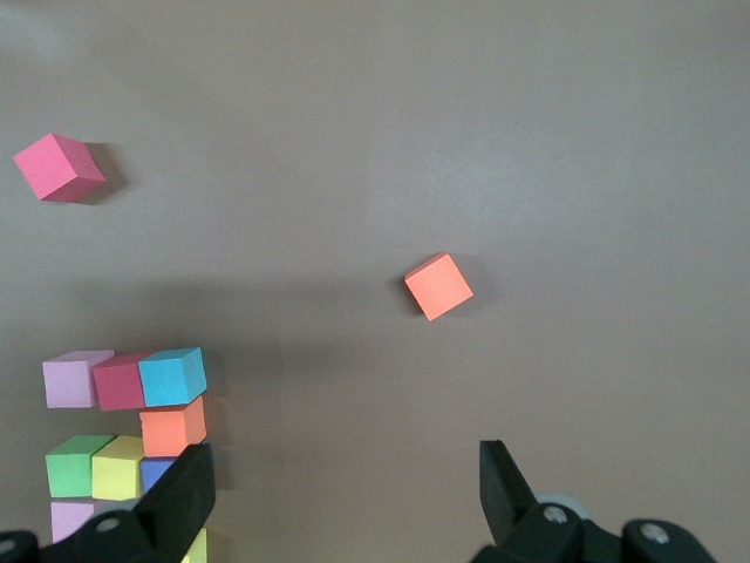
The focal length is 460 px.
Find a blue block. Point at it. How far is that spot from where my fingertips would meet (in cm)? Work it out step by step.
Where the fingertips would meet: pixel (347, 448), depth ≈ 16.4 cm
Blue block: pixel (172, 374), depth ≈ 57.8 cm
Forward = object depth − fingertip depth = 57.8 − 16.4 = 41.4 cm
Right of the fingertips ≈ -25.2 cm
Down from the fingertips ≈ 5.7 cm
Straight-line distance = √(forward² + right² + down²) = √(41.4² + (-25.2)² + 5.7²) = 48.8 cm
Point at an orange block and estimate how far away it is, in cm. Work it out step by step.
Position in the image: (438, 286)
Edges: (424, 264), (451, 308)
Apparent span = √((451 − 424)² + (308 − 264)²) = 52 px
Physical span ≈ 6.3 cm
Distance from the camera = focal length × physical span / apparent span = 460 × 6.3 / 52 = 55.7 cm
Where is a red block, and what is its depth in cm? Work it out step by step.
Position in the image: (115, 375)
Edges: (122, 356), (124, 408)
Apparent span = √((124 − 122)² + (408 − 356)²) = 52 px
Physical span ≈ 6.9 cm
Distance from the camera = focal length × physical span / apparent span = 460 × 6.9 / 52 = 61.0 cm
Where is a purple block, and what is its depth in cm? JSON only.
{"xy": [68, 381], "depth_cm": 56.9}
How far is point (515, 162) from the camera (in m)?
0.586
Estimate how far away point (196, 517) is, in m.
0.133
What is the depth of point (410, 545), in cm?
65.6
